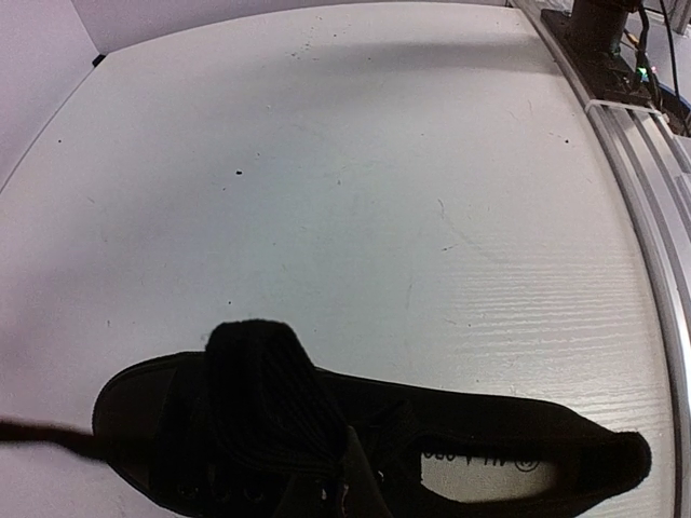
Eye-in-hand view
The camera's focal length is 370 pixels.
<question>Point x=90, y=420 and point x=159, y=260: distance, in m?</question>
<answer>distance from point x=90, y=420 to point x=159, y=260 is roughly 0.126 metres</answer>
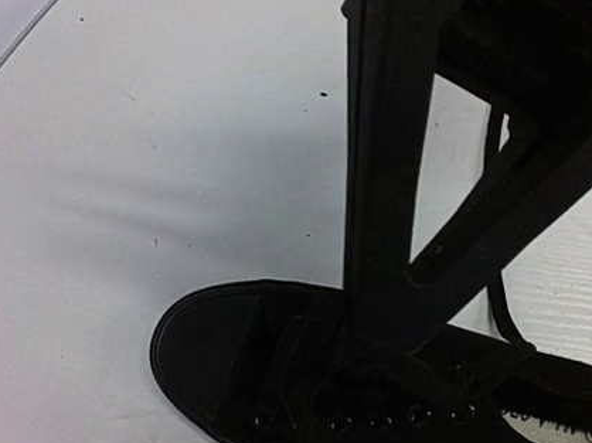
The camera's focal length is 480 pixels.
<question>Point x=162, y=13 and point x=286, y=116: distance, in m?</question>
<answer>distance from point x=162, y=13 to point x=286, y=116 is roughly 0.213 metres</answer>
